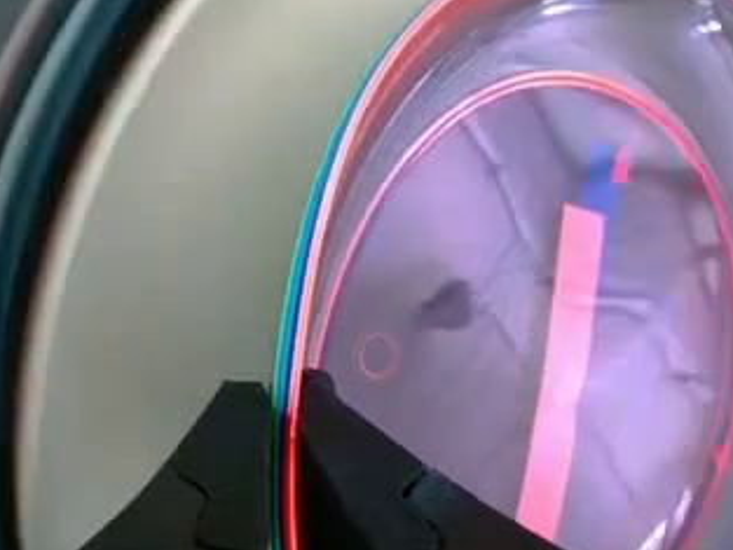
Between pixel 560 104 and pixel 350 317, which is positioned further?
pixel 560 104

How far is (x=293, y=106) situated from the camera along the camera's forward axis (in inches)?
5.71

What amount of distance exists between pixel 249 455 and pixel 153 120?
74 millimetres

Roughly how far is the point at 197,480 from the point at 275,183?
86 millimetres

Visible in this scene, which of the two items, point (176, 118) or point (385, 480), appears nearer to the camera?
point (385, 480)

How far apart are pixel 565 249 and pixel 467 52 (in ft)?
0.164

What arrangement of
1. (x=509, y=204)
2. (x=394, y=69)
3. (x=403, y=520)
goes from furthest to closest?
(x=509, y=204)
(x=394, y=69)
(x=403, y=520)

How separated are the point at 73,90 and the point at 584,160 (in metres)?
0.106

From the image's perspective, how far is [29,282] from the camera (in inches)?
4.84

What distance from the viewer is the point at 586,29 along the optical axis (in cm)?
16.1

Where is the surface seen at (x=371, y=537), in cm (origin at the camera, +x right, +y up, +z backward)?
(0.0, -2.2, -6.4)

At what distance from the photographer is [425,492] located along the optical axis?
72mm

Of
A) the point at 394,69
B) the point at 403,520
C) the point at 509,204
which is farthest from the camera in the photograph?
the point at 509,204

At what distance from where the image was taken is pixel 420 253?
0.492 feet

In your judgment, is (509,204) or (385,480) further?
(509,204)

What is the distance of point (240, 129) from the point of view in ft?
0.458

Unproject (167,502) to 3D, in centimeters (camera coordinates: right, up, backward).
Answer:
(-1.8, -2.0, -6.6)

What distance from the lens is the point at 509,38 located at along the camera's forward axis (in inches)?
5.91

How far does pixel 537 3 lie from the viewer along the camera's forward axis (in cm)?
15.1

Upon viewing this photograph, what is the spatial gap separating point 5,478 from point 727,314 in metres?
0.170

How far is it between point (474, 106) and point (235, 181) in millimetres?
47

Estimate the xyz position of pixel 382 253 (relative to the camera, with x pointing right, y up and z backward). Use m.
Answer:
(0.002, 0.004, -0.145)

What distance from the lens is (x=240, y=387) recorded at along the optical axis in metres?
0.099
